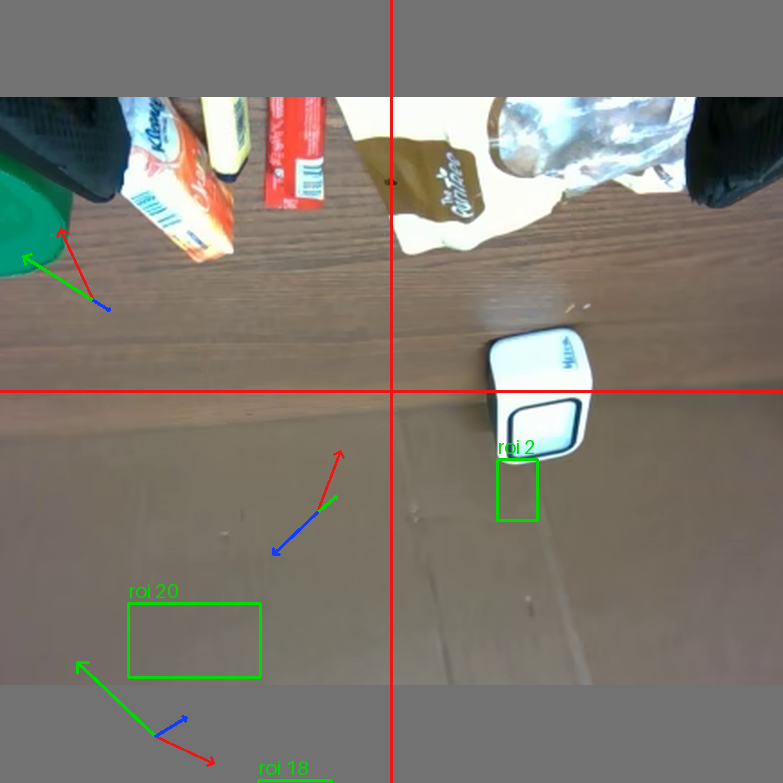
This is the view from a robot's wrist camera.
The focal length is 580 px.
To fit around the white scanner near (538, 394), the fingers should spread 3.7 inches.
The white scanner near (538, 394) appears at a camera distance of 20.8 inches.
